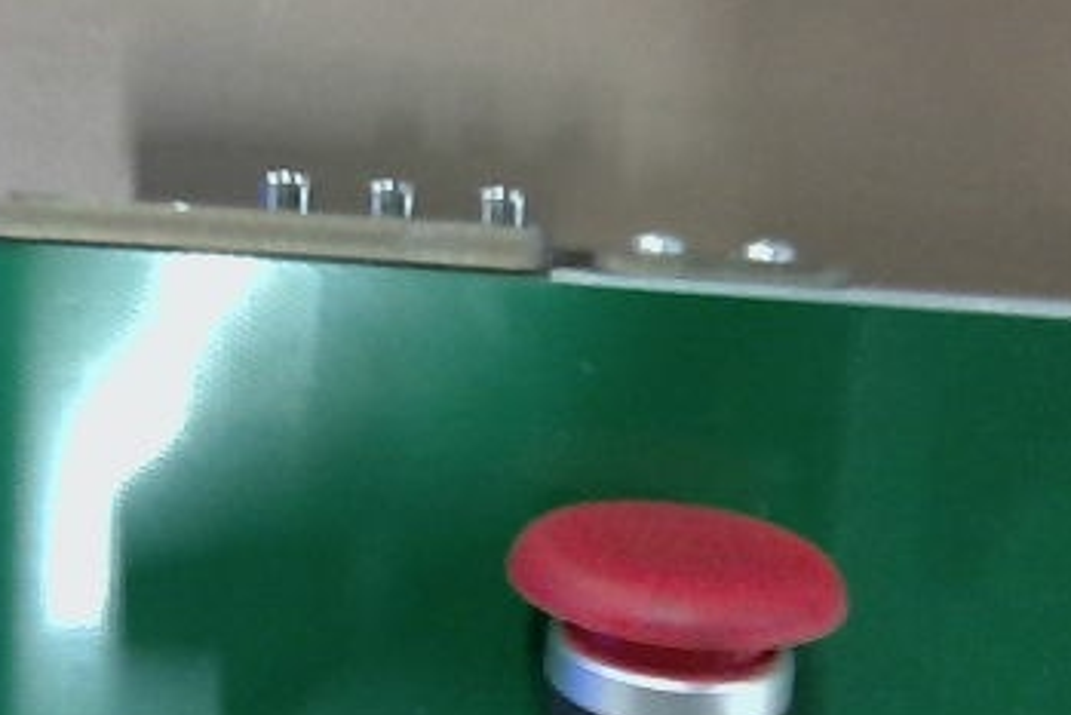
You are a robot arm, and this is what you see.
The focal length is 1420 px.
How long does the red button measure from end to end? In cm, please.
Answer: 4 centimeters
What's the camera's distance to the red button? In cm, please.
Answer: 18 centimeters
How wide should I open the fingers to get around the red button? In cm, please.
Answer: 2 centimeters
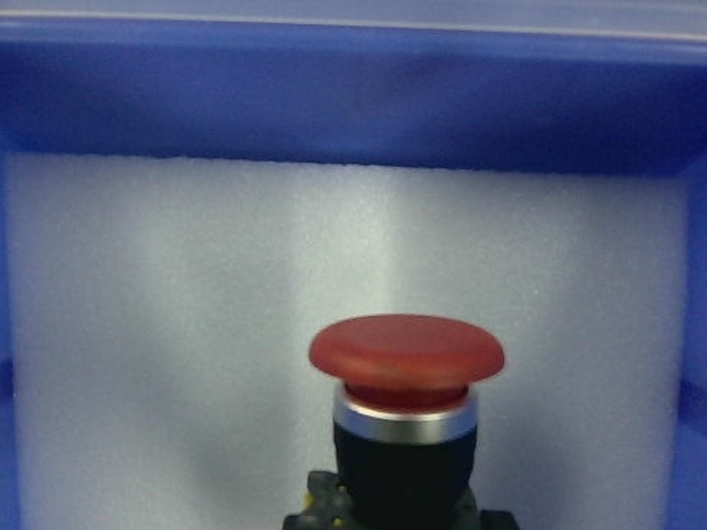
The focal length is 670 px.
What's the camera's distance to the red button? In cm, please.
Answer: 13 centimeters
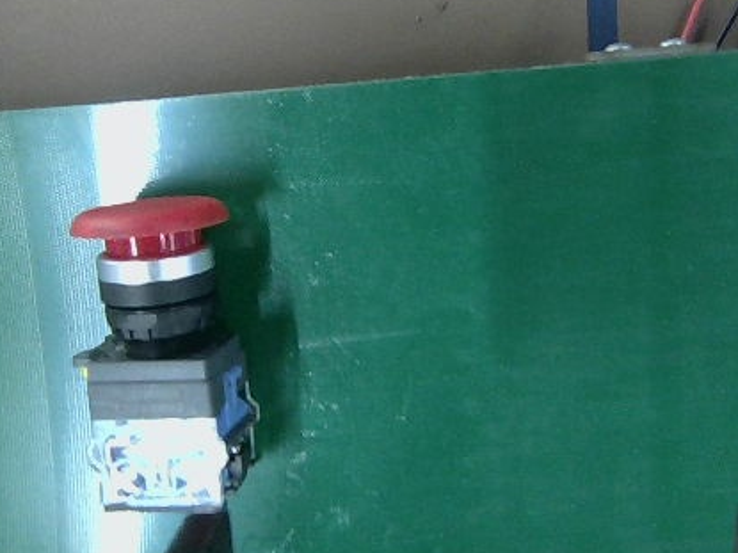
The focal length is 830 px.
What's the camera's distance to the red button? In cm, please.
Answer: 21 centimeters
